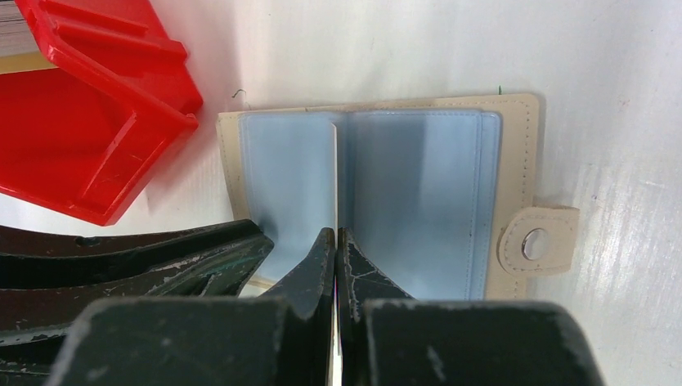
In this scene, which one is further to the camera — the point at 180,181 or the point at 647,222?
the point at 180,181

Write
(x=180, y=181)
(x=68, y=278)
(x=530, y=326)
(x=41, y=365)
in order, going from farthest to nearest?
(x=180, y=181) → (x=68, y=278) → (x=41, y=365) → (x=530, y=326)

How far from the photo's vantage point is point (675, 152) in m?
0.112

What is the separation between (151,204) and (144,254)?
11.5cm

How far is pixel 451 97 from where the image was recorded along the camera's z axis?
0.144 meters

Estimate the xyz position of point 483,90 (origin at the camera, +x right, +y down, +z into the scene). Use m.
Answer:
(0.056, -0.040, 0.137)

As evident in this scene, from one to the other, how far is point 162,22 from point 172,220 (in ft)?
0.430

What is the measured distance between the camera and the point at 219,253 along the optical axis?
0.167 meters

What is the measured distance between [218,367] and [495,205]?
12.9 centimetres

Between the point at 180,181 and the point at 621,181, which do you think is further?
the point at 180,181

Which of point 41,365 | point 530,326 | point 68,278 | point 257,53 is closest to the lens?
point 530,326

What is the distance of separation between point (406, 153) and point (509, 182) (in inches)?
1.65

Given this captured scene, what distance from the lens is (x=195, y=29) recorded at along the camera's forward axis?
0.211 meters

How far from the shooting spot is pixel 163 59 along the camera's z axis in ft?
0.665

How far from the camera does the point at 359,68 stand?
0.162 meters

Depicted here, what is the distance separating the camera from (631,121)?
0.382 feet

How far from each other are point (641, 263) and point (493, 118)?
0.232 ft

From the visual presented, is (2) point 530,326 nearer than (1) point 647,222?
Yes

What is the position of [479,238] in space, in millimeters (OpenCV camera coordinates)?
(56, 18, 142)

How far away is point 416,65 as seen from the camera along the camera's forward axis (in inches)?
5.87

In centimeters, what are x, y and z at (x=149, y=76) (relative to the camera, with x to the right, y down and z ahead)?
(-10.4, -6.3, 19.0)

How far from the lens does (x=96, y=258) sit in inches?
5.73
